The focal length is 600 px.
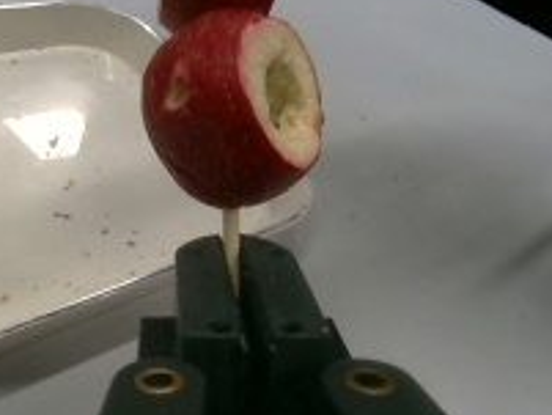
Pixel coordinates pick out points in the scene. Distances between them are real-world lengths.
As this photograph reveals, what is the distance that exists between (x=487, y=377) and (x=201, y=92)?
0.151 meters

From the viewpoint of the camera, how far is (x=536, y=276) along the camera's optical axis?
0.801ft

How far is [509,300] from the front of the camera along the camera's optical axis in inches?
8.98

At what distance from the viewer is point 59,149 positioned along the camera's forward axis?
20.4 cm

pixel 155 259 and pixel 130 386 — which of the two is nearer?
pixel 130 386

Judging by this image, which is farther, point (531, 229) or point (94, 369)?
point (531, 229)

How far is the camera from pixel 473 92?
0.361 meters

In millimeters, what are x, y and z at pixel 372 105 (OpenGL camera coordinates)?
(45, 49, -311)

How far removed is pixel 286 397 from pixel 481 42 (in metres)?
0.397

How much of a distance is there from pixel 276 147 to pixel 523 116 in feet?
0.983

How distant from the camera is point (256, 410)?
0.080 metres

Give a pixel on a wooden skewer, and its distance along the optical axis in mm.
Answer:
(232, 237), 100 mm

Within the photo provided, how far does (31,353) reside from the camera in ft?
0.475

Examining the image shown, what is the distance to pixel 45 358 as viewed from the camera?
0.145 m

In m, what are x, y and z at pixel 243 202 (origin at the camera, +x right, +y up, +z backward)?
(-0.005, 0.001, -0.093)

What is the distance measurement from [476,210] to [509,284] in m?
0.042

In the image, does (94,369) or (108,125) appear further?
(108,125)

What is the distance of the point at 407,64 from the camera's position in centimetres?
36.4
